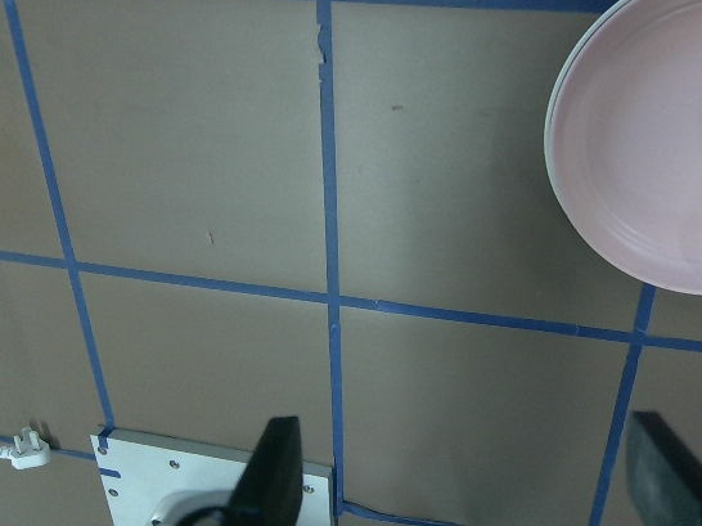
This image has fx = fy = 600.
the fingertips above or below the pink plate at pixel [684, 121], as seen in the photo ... Below
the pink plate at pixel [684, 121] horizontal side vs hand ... Right
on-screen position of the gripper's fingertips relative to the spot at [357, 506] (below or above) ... Above
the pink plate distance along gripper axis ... 23.2cm
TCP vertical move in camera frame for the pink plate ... Up
